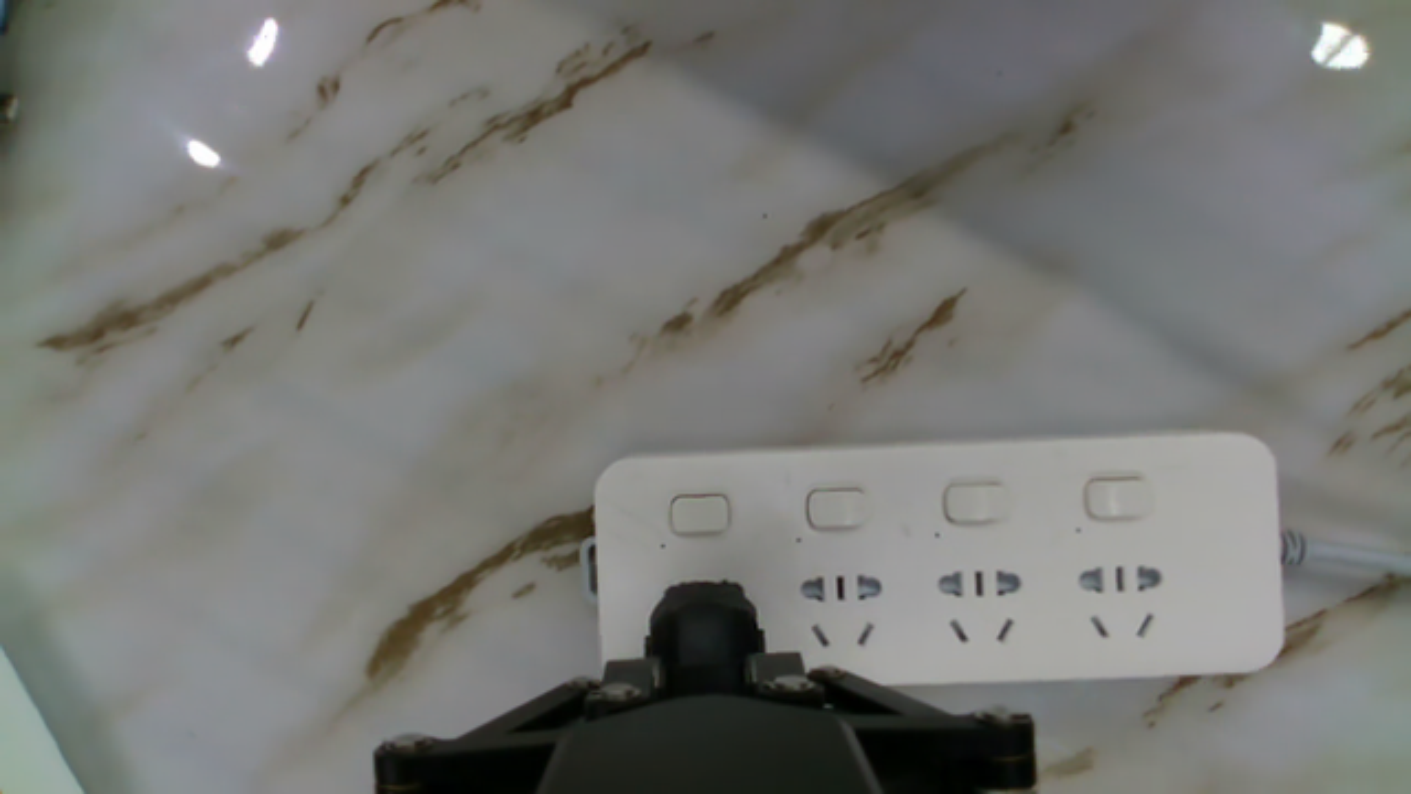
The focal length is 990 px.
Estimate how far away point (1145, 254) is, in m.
0.33
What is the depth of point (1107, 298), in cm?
32.8
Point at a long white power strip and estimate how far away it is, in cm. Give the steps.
Position in the image: (1006, 561)
Edge pixels: (599, 576), (1277, 551)
Size in pixels = √((1277 − 599)² + (576 − 551)²) = 678 px
Physical size ≈ 17.7 cm
Depth = focal length × physical size ÷ size in pixels = 990 × 17.7 ÷ 678 = 25.8 cm
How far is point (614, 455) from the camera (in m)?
0.33
